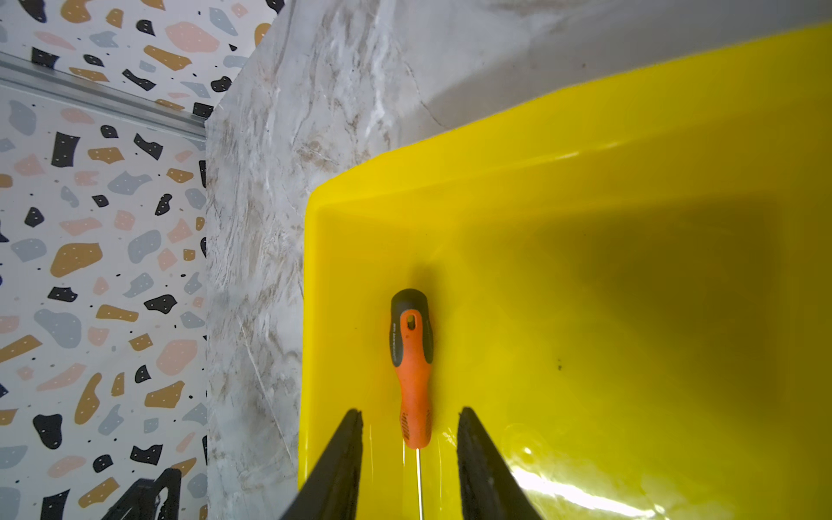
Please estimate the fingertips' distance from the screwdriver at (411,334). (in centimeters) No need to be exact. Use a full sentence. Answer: From the fingertips, the distance to the screwdriver at (411,334) comes to 7 cm.
